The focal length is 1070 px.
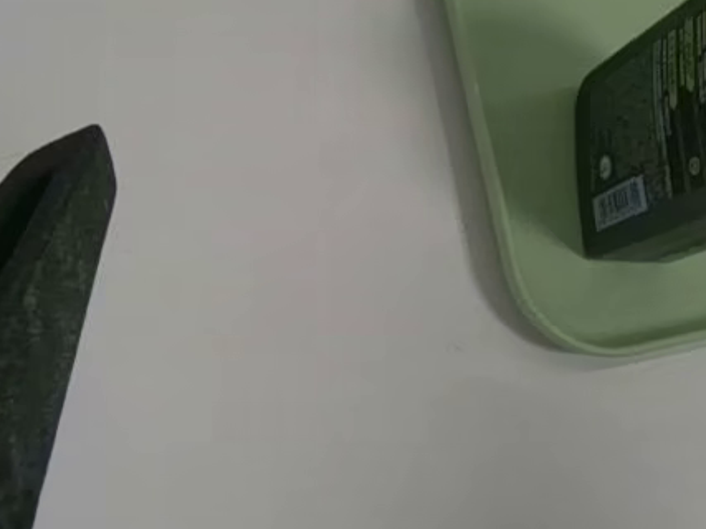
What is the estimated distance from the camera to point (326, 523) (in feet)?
1.03

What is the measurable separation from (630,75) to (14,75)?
18.3 cm

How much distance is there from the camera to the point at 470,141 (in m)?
0.35

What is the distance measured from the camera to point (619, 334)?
0.35 m

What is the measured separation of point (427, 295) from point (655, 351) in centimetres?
7.8

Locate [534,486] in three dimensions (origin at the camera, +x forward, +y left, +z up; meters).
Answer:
(0.332, -0.057, -0.068)

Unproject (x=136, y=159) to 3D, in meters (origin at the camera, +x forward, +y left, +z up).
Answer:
(0.320, 0.064, 0.032)

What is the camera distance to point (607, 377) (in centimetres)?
34.5

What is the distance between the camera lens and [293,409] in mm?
318

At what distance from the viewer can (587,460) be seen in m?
0.34

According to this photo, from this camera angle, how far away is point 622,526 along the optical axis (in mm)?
337

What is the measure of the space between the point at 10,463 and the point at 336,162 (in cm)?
24.6

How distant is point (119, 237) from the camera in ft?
1.03

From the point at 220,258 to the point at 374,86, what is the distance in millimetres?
76

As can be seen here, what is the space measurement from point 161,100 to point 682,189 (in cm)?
15.6

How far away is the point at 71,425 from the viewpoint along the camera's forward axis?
0.30 meters

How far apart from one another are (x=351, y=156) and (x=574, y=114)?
0.261ft

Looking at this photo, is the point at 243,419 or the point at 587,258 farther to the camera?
the point at 587,258

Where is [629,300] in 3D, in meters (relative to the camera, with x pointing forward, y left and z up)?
(0.349, -0.092, -0.011)
